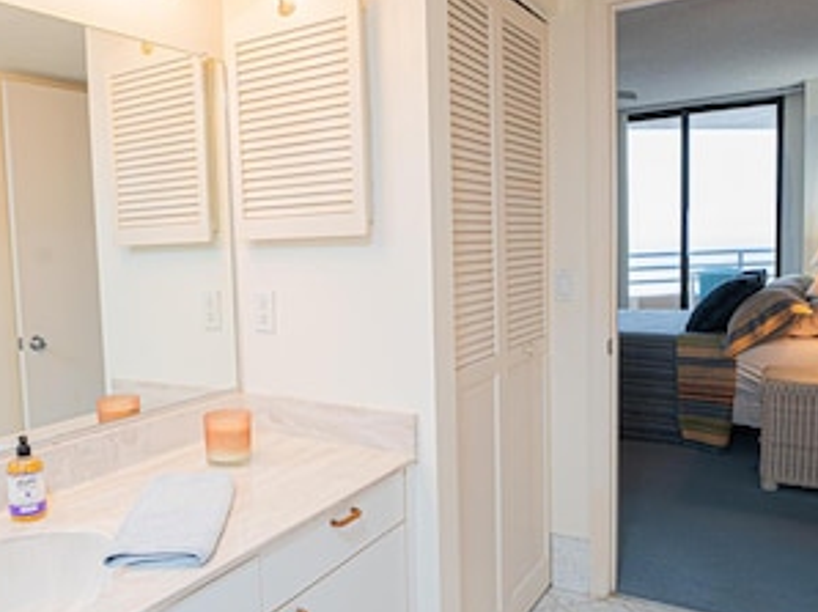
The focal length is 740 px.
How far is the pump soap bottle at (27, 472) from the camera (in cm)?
145.8
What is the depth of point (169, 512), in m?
1.363
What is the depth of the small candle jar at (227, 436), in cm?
180.2
